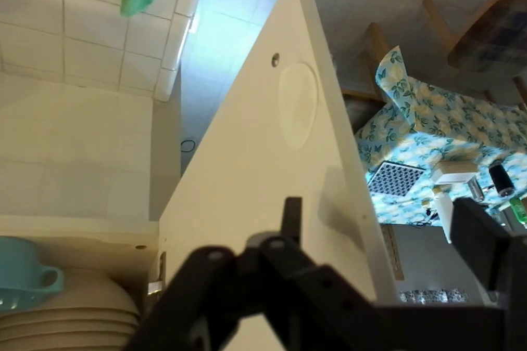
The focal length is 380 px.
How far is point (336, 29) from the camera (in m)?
2.079
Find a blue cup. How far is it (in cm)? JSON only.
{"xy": [6, 269], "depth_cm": 41.3}
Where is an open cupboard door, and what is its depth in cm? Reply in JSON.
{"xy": [251, 163], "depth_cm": 26.2}
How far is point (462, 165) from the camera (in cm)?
194.4
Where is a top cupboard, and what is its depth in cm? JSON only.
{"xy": [69, 227], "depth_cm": 45.6}
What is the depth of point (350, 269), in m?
0.154
